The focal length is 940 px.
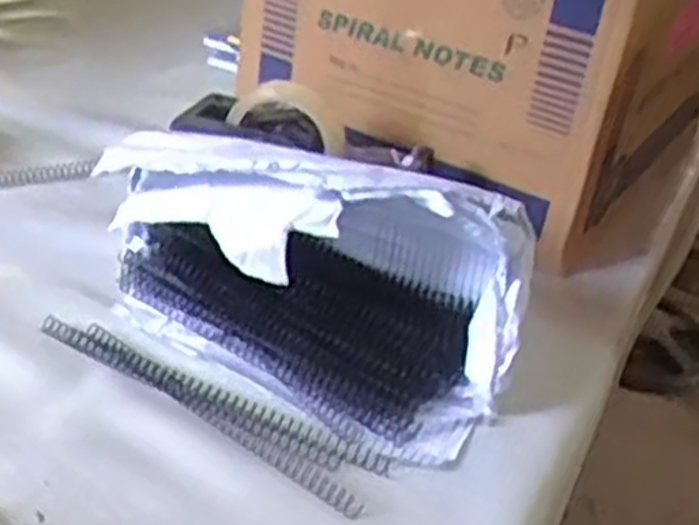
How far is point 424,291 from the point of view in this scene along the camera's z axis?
635 millimetres

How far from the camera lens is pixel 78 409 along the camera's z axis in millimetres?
552

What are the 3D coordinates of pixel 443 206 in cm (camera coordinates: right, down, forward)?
(5.3, -3.2, 53.5)

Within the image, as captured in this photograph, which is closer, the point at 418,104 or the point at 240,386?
the point at 240,386

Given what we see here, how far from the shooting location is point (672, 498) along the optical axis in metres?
1.660

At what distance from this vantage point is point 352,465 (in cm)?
53.7

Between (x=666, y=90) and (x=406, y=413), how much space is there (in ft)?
1.609

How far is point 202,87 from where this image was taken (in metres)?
1.012

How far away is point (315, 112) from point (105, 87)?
1.664 ft

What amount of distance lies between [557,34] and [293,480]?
341mm

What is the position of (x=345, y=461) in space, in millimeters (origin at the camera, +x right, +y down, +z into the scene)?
(-2, 115, 540)

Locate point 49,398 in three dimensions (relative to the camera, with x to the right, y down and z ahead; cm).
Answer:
(-18.1, 8.2, 55.9)

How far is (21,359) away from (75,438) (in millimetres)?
86

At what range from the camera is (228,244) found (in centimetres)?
56.9

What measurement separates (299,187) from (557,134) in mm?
238

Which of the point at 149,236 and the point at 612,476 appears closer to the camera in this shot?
the point at 149,236

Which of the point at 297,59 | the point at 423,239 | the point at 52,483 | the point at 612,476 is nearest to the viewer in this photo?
the point at 52,483

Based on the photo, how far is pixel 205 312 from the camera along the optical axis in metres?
0.620

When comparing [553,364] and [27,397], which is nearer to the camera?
[27,397]

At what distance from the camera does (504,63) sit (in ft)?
2.273

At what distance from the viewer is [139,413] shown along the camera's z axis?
0.552 metres

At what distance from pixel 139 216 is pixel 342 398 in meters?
0.177

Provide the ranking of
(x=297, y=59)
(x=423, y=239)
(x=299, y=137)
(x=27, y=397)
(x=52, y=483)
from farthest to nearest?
(x=297, y=59) > (x=299, y=137) > (x=423, y=239) > (x=27, y=397) > (x=52, y=483)
